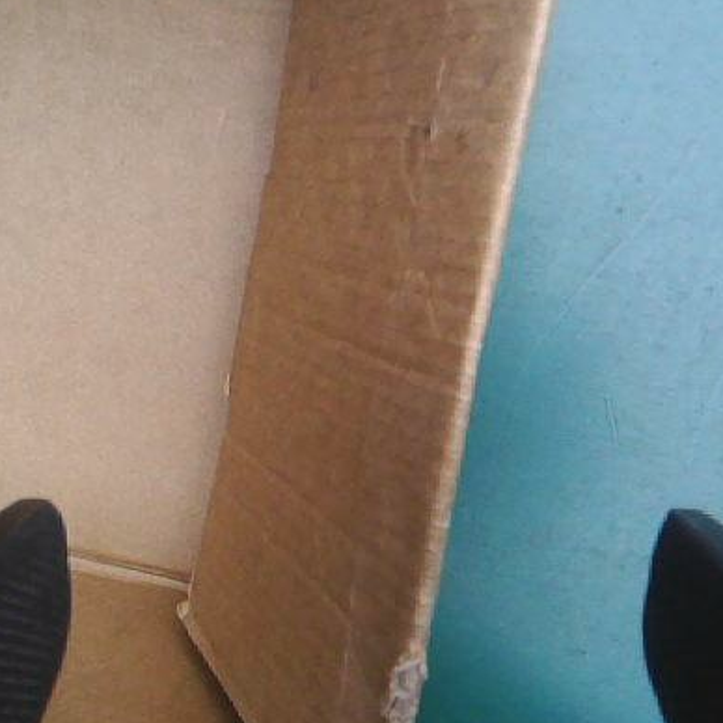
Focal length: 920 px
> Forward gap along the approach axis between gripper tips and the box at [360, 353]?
~6.0 cm
